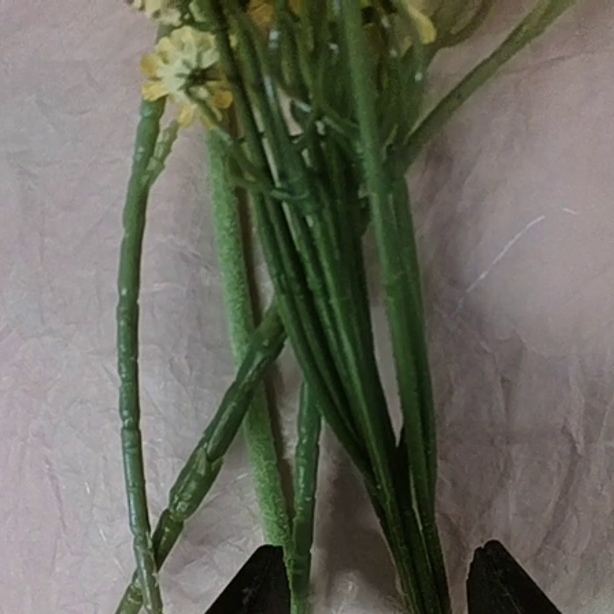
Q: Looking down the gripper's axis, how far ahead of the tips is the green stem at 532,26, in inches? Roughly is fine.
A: Still 2 in.
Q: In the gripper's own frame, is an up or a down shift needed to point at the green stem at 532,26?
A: Go up.
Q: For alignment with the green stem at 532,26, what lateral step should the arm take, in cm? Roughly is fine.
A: For the green stem at 532,26: 4 cm right.
